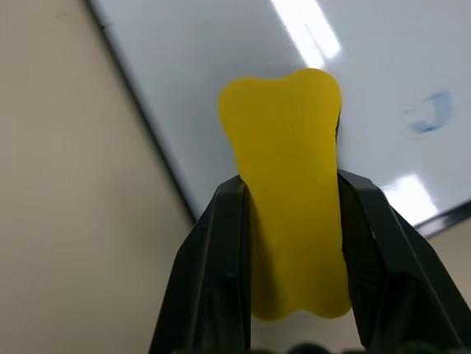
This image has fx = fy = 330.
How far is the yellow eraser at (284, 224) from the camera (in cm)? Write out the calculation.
Real size: about 6.2 cm
Edges: (278, 79), (288, 313)
Size in the image = sqrt((288 - 278)^2 + (313 - 79)^2) = 234 px
Depth = focal length * real size / size in the image = 330 * 6.2 / 234 = 8.7 cm
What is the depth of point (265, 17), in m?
0.112
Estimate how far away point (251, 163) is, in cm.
8.7
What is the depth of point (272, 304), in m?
0.085
